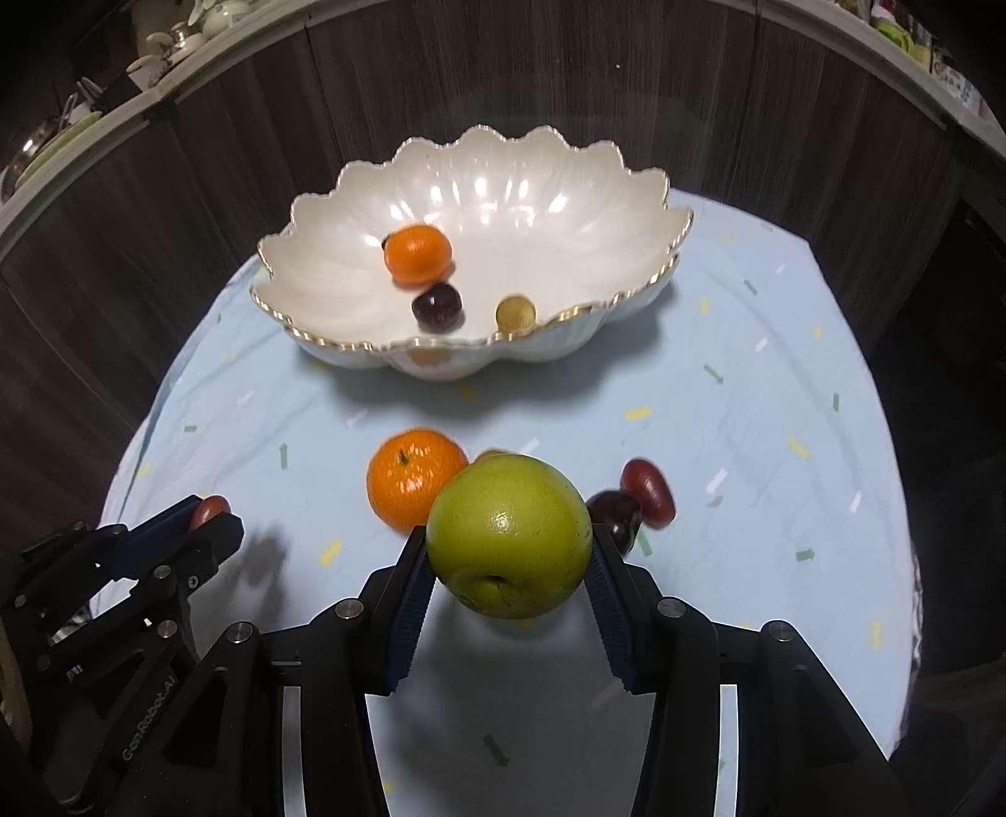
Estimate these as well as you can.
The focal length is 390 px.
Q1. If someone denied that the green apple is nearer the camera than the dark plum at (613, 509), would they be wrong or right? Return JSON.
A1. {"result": "wrong"}

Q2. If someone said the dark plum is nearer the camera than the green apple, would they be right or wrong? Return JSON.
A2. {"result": "wrong"}

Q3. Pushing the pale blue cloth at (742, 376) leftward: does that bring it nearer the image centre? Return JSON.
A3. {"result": "yes"}

